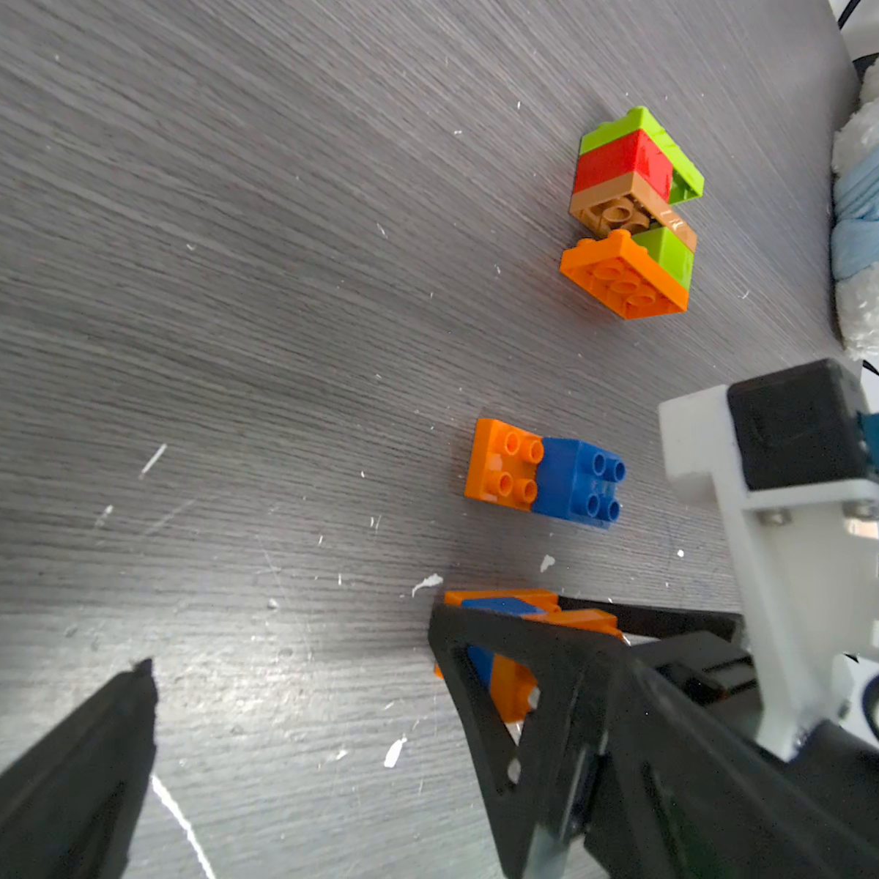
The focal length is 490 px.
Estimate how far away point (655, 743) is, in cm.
8.3
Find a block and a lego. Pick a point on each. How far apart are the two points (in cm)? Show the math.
Block: pixel (505, 455), depth ~ 20.5 cm
Lego: pixel (579, 471), depth ~ 20.3 cm
Offset across the image ~ 3.0 cm
Depth offset = 20.5 - 20.3 = 0.2 cm
Distance = sqrt(offset across the image**2 + depth offset**2) = sqrt(3.0**2 + 0.2**2) = 3.0 cm
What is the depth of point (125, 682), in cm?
8.9
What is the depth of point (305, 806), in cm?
16.6
